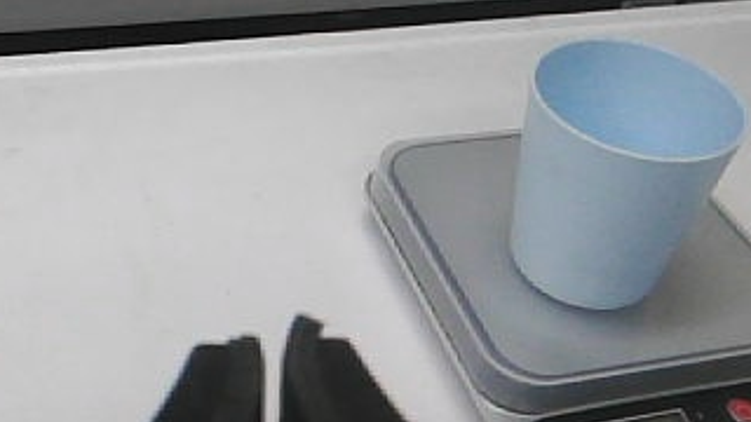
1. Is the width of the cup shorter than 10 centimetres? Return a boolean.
true
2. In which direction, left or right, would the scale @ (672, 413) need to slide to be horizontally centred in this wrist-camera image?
left
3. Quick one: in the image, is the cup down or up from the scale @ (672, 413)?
up
